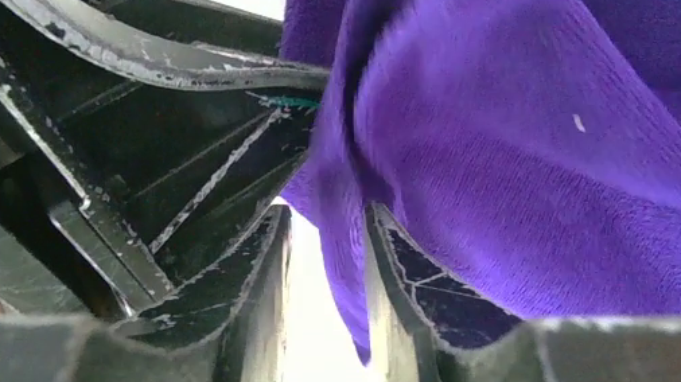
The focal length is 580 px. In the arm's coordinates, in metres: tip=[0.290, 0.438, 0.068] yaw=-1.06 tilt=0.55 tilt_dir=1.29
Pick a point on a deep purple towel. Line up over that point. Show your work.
Deep purple towel: at (618, 129)
Where the gripper would land: (353, 177)
Offset right in the picture: about 0.065 m
Offset up in the picture: about 0.018 m
Picture right, in the arm's axes = (cos(yaw), sin(yaw)) = (cos(-1.06), sin(-1.06)) = (0.489, -0.872)
Picture up, in the arm's axes = (-sin(yaw), cos(yaw)) = (0.872, 0.489)
Move = offset right * picture right + offset up * picture up = 0.065 * (0.489, -0.872) + 0.018 * (0.872, 0.489) = (0.047, -0.048) m
Goal = tip + move = (0.290, 0.438) + (0.047, -0.048) = (0.337, 0.390) m
Length of the move = sqrt(0.047^2 + (-0.048)^2) = 0.067 m
Lined up before moving (within 0.02 m)? 0.067 >= 0.02, so no
